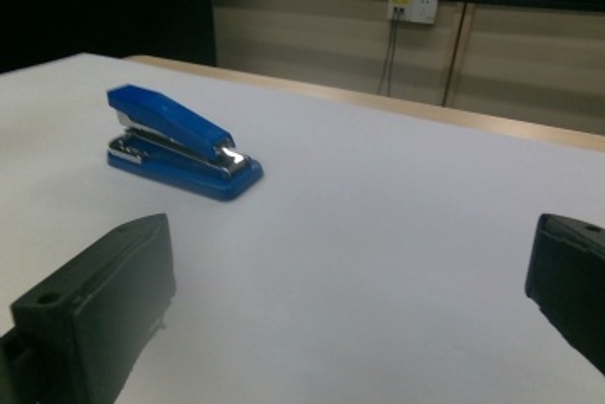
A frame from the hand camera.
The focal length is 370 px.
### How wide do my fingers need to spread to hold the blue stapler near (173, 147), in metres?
About 0.056 metres.

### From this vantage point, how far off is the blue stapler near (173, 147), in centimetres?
About 28.2 centimetres.

